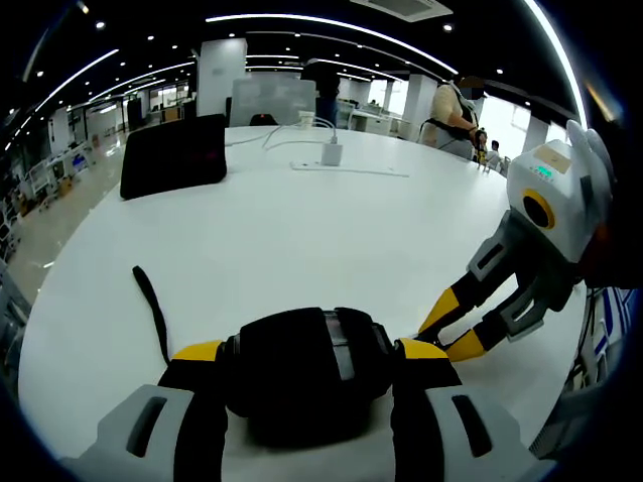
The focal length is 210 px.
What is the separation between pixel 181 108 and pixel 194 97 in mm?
403

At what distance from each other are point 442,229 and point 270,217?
29.0cm

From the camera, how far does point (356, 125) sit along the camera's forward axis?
3309 mm

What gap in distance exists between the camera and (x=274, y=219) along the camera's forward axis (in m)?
0.292

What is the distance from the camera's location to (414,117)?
4.692 meters

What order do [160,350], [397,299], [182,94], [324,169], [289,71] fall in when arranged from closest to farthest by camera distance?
[160,350] < [397,299] < [324,169] < [182,94] < [289,71]

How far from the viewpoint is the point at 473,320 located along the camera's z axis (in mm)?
186

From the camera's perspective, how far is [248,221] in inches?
11.08

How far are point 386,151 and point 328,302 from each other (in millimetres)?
716

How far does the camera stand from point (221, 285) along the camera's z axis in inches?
7.66

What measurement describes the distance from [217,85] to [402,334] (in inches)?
218.96

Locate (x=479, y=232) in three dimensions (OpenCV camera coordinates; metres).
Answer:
(0.330, -0.019, 0.356)

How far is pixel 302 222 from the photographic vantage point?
29.3 cm

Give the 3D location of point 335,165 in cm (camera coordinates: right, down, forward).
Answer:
(3.3, -17.7, 48.1)

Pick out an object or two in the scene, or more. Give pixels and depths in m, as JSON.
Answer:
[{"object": "black tape measure", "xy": [312, 375], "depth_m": 0.066}]

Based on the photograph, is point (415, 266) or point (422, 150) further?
point (422, 150)

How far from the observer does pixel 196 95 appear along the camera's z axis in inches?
136.61

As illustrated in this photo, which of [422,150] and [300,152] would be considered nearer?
[300,152]
